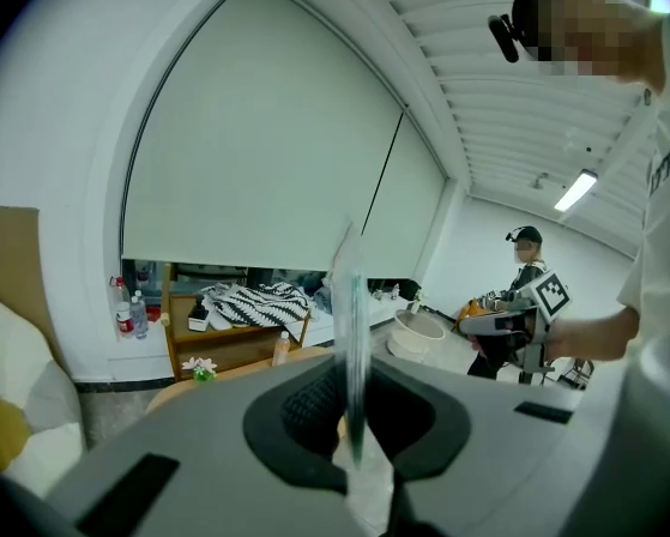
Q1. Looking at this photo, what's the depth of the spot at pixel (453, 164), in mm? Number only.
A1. 2235

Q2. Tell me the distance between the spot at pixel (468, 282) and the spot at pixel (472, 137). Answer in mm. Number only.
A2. 2690

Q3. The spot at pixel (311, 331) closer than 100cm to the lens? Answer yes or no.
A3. No

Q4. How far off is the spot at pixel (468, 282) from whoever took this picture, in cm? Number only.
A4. 315.4

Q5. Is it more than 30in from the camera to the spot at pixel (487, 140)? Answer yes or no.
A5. Yes

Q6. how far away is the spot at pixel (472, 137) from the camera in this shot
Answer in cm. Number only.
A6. 173.1

